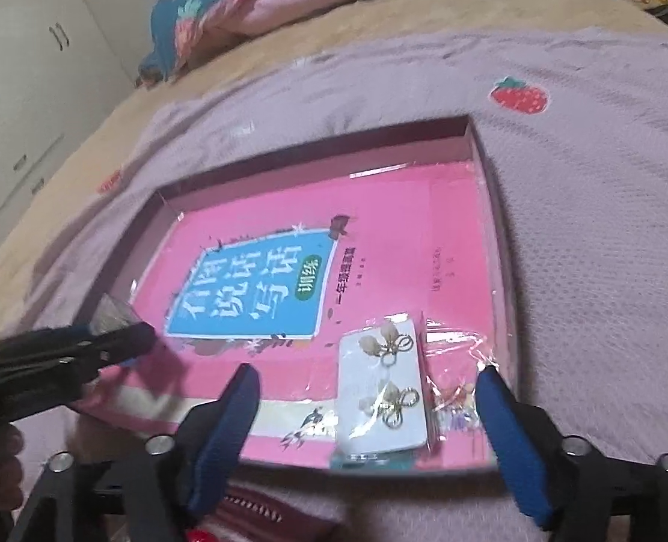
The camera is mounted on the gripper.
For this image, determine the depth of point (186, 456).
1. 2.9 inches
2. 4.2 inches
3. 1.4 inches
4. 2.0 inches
1
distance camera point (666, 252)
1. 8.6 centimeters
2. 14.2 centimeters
2
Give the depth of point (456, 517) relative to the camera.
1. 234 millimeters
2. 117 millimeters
2
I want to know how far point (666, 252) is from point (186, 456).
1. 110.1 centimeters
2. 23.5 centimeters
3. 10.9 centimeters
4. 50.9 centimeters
2
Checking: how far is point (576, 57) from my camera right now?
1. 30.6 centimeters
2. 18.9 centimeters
1
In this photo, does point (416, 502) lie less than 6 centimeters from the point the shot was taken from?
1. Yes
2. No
2
